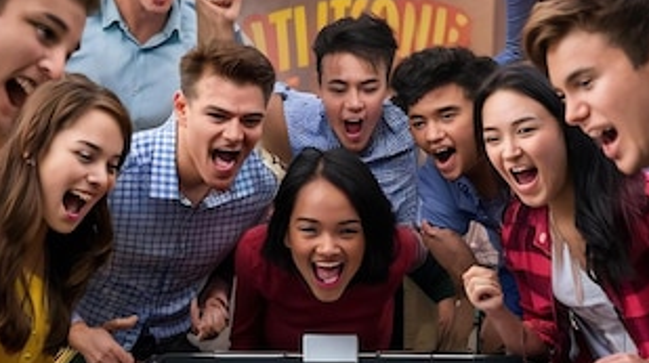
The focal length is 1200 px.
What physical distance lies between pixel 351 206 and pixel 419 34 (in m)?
4.45

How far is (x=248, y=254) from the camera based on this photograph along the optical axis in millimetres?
3344

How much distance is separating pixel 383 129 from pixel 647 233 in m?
1.37

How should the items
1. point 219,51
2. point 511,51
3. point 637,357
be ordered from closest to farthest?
point 637,357 → point 219,51 → point 511,51

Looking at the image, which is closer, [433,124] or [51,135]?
[51,135]

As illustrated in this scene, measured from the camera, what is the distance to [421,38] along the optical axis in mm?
7517

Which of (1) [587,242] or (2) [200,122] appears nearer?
(1) [587,242]

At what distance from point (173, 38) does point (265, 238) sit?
86 cm

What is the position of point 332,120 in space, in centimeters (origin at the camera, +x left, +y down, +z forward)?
(-3, -19, 382)

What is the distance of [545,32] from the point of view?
2032 mm

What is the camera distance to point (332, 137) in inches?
151

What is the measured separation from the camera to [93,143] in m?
2.59

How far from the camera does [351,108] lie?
3723mm

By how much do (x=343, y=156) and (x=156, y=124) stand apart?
2.69 ft

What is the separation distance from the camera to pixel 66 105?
8.61 feet

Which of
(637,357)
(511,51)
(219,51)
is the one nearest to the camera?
(637,357)

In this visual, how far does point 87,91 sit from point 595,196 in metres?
1.15

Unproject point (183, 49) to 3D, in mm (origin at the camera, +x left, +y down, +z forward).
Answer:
(448, -420, 3849)

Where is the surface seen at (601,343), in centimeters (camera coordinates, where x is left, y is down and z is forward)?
(-67, 39, 289)

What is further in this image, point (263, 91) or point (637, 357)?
point (263, 91)

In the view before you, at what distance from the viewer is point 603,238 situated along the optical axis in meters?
2.58

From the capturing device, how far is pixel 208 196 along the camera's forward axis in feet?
10.9

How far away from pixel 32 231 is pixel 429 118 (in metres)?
1.33
